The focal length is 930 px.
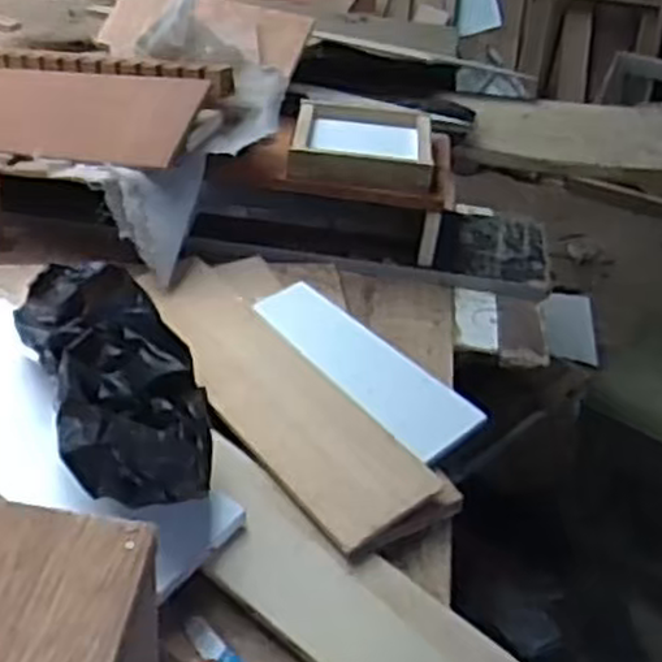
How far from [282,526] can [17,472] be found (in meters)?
0.252

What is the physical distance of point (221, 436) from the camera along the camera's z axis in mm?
933

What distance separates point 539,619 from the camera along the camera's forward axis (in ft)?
5.670

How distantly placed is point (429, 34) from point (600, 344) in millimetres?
948

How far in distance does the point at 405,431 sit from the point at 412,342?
214 millimetres

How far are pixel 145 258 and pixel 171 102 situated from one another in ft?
0.634

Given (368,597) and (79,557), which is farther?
(368,597)

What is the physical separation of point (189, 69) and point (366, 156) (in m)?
0.258

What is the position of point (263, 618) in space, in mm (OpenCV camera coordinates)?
(-57, 242, 810)

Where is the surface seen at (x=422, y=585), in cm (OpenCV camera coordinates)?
(8.5, 23.6, 88.4)

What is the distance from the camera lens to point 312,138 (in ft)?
4.114

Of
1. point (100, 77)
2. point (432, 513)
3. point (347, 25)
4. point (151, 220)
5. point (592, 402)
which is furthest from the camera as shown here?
point (347, 25)

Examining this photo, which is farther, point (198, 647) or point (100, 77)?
point (100, 77)

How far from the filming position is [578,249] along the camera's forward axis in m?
2.864

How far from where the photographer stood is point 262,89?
1.188m

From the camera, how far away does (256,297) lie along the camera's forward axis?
112.7 cm

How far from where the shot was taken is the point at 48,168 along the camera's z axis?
111.2cm

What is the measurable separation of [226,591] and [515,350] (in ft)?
1.690

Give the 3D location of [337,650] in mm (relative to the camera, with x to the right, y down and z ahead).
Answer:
(6, 270, 812)

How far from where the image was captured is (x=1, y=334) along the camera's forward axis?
1003mm

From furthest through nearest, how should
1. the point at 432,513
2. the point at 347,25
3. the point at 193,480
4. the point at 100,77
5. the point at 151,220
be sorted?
the point at 347,25
the point at 100,77
the point at 151,220
the point at 432,513
the point at 193,480

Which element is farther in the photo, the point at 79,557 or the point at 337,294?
the point at 337,294

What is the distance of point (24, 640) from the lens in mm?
294
